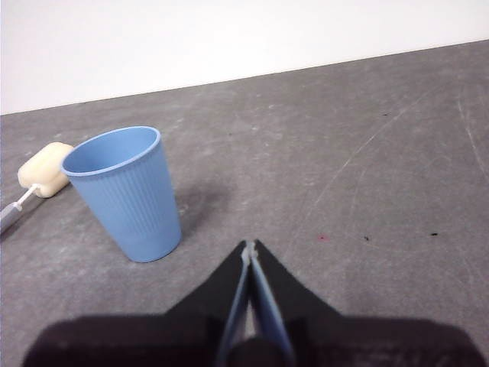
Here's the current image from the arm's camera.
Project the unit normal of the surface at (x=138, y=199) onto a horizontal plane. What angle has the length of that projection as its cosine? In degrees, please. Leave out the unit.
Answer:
5
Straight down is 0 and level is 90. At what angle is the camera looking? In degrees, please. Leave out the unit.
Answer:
58
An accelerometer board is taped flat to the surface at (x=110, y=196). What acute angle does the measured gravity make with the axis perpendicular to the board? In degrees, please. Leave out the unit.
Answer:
84
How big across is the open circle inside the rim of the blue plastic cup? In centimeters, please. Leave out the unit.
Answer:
7.3
